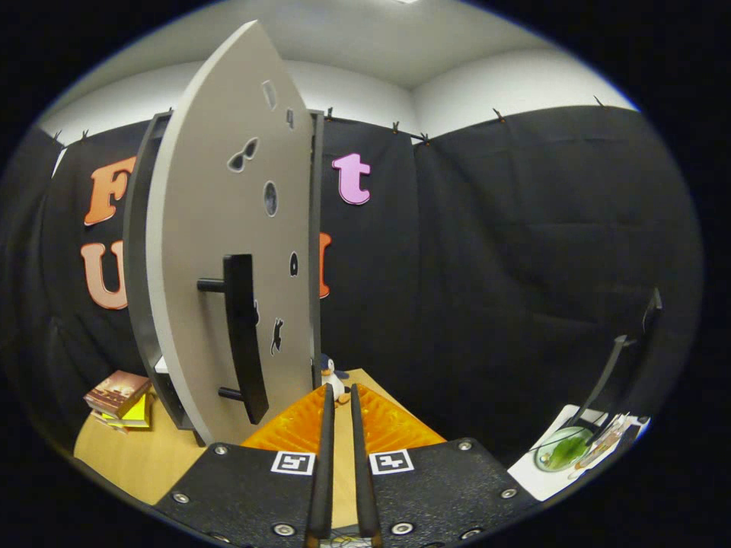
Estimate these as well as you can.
how far between pixel (x=384, y=310) and pixel (x=392, y=151)
Answer in centimeters.
Answer: approx. 92 cm
Are the camera and pixel (x=384, y=310) separated by more than 73 cm? Return a boolean.
Answer: true
I want to know how far pixel (x=464, y=281) is from the camera. Answer in centimeters.
Answer: approx. 108 cm
How much distance separates the camera from pixel (x=413, y=187), in centimeters?
Answer: approx. 118 cm
In terms of distance from the camera, does pixel (x=216, y=166) exceed pixel (x=554, y=315)? Return a boolean.
Answer: false
